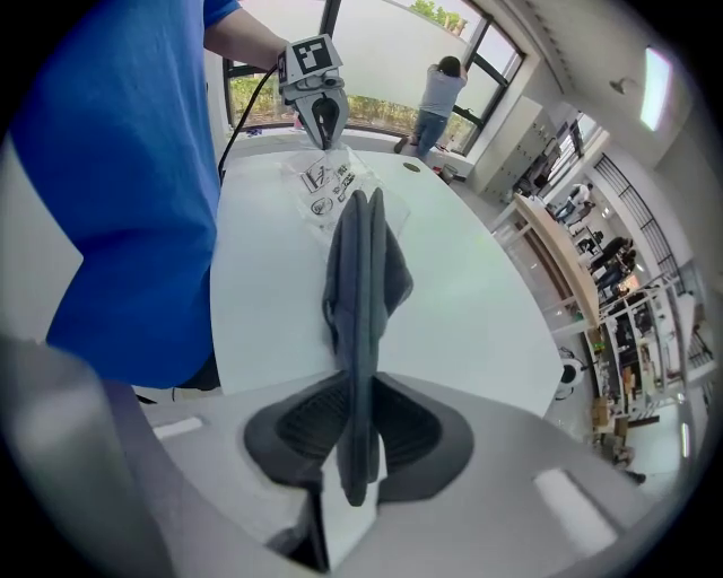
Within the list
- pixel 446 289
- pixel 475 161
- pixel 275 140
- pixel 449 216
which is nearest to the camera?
pixel 446 289

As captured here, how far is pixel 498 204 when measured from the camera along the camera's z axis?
2541 millimetres

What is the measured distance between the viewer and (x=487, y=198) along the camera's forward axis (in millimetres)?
2512

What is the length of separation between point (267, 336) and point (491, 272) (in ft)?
1.333

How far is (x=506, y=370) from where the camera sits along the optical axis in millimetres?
209

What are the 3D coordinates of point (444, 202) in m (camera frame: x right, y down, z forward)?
(0.208, -0.218, 0.387)

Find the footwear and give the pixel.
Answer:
(395,276)

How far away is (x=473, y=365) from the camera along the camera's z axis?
8.04 inches

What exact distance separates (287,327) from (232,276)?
0.106m

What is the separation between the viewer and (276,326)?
0.178 metres

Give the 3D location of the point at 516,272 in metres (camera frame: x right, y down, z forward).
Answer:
(0.373, -0.035, 0.330)

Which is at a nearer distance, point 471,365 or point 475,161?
point 471,365

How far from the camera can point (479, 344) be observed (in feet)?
0.726

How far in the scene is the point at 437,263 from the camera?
27.7cm

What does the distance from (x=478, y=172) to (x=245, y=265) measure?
11.542 feet

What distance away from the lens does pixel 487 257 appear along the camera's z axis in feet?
1.058

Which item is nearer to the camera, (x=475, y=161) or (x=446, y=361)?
(x=446, y=361)

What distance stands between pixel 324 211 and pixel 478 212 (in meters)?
2.721
